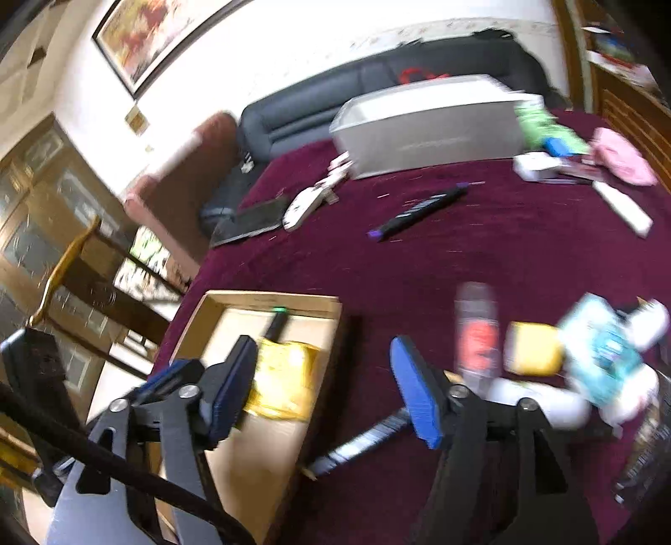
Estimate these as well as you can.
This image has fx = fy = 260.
measured depth of the point at (398, 169) ... 14.6 inches
closest to lens, the point at (396, 445) or the bag at (281, 377) ... The point at (396, 445)
the phone at (252, 218) depth value ... 17.8 inches
range offset the point at (420, 145) behind the red packet at (476, 336) ... 5.7 inches
the purple-capped marker at (420, 206) depth from viewpoint ... 11.6 inches
distance from camera to the key fob at (304, 206) ... 15.5 inches
the grey carton at (428, 126) ↔ the key fob at (304, 206) distance ... 8.8 inches
camera range to the yellow tape roll at (533, 352) ... 5.2 inches
